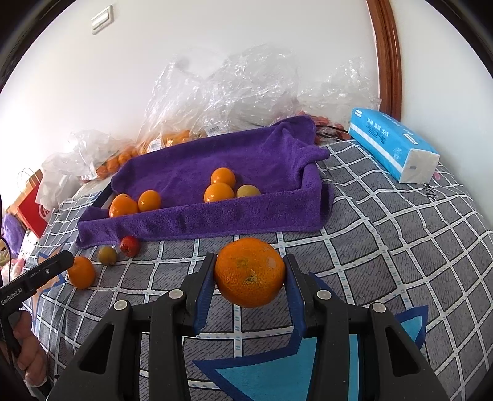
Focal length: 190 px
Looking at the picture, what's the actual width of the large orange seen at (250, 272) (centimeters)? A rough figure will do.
4 cm.
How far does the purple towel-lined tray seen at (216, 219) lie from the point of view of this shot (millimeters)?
179 mm.
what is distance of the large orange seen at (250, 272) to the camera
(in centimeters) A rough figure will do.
9 cm.
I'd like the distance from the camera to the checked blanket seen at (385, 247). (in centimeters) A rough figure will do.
13 cm.
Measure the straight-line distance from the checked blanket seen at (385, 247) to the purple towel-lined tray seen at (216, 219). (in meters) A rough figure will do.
0.16 m.
